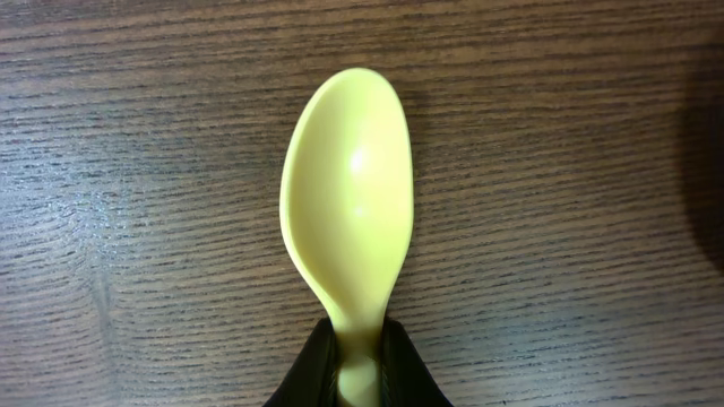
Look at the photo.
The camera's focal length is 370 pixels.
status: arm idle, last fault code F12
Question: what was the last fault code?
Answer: F12

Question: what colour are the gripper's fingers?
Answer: black

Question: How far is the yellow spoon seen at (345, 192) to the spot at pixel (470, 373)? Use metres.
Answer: about 0.061 metres

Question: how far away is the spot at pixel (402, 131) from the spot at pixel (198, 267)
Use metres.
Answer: about 0.063 metres

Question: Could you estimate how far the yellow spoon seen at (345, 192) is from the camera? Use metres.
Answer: about 0.088 metres

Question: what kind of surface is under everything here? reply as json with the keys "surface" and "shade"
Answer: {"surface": "wood grain", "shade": "dark brown"}

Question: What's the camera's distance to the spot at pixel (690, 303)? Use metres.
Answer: about 0.099 metres

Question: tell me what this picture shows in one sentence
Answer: a spoon is at the tips of a black gripper above a wood-grain surface, with something dark at the right edge.

